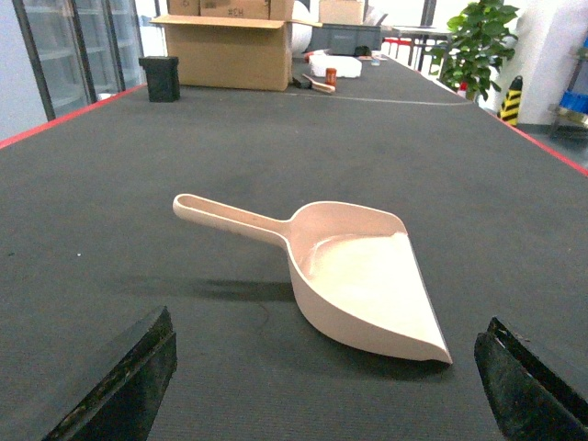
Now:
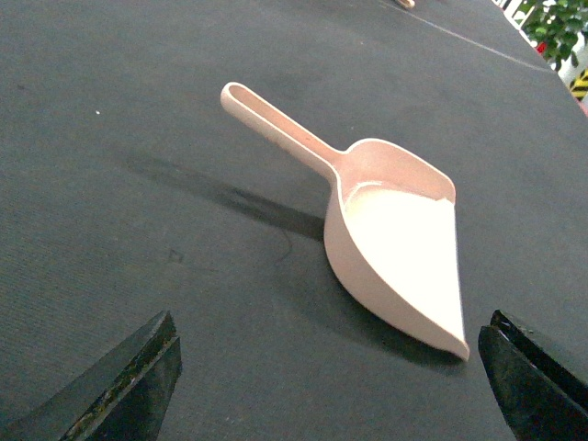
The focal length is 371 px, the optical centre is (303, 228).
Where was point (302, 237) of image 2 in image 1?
[277, 303]
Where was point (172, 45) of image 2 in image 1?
[133, 183]
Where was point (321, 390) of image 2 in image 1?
[322, 429]
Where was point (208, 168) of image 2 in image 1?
[181, 271]
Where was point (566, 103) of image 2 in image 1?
[488, 123]
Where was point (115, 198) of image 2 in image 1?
[104, 319]
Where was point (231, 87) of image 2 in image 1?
[179, 198]
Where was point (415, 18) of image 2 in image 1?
[339, 98]
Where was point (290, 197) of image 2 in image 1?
[259, 273]
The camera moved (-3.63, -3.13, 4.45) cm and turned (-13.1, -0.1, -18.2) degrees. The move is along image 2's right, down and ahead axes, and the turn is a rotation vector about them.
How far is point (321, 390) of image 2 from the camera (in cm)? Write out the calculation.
Match in image 1: (322, 429)
Lens distortion: small
Corrected for the turn = (322, 429) rotated by (13.1, 0.1, 18.2) degrees = (275, 327)
Disparity in y = 327 - 390 = -63 px
Pixels from centre = 327 - 228 = 99 px
Depth = (focal length * move down - pixels from centre * move ahead) / disparity = (371 * (-3.13) - 99 * 4.45) / (-63) = (-1161.23 - 440.55) / (-63) = -1601.78 / (-63) = 25.4 cm
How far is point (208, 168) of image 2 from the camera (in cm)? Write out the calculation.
Match in image 1: (181, 271)
Lens distortion: small
Corrected for the turn = (181, 271) rotated by (13.1, 0.1, 18.2) degrees = (186, 146)
Disparity in x = 186 - 208 = -22 px
Pixels from centre = 186 - 303 = -117 px
Depth = (focal length * move right - pixels from centre * move ahead) / disparity = (371 * (-3.63) - (-117) * 4.45) / (-22) = (-1346.73 - (-520.65)) / (-22) = -826.08 / (-22) = 37.5 cm
